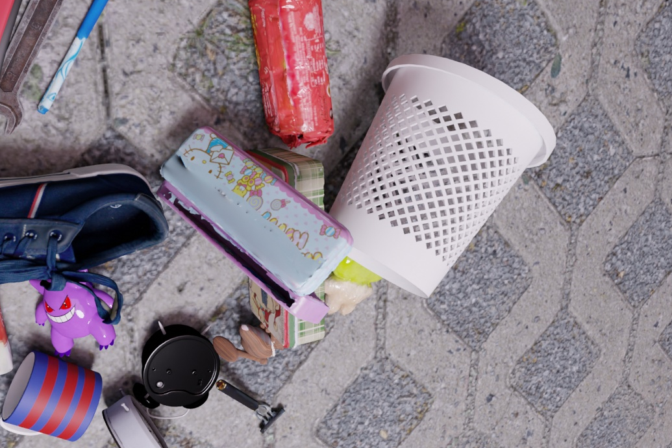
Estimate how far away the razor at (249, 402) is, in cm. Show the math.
Edge pixels: (218, 380), (267, 429)
Physical size across the line of sight ~ 8.5 cm
Size in pixels = sqrt((267 - 218)**2 + (429 - 380)**2) = 69 px
Focal length ~ 600 px
Depth = focal length * physical size / size in pixels = 600 * 8.5 / 69 = 73.9 cm
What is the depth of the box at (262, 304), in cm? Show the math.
Edge pixels: (286, 150), (286, 349)
Physical size across the line of sight ~ 22.0 cm
Size in pixels = 349 - 150 = 199 px
Depth = focal length * physical size / size in pixels = 600 * 22.0 / 199 = 66.3 cm
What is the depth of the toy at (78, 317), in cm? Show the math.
Edge pixels: (36, 308), (116, 308)
Physical size across the line of sight ~ 8.4 cm
Size in pixels = 116 - 36 = 80 px
Depth = focal length * physical size / size in pixels = 600 * 8.4 / 80 = 63.0 cm
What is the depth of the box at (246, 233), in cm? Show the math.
Edge pixels: (169, 158), (325, 279)
Physical size across the line of sight ~ 19.3 cm
Size in pixels = sqrt((325 - 169)**2 + (279 - 158)**2) = 197 px
Depth = focal length * physical size / size in pixels = 600 * 19.3 / 197 = 58.8 cm
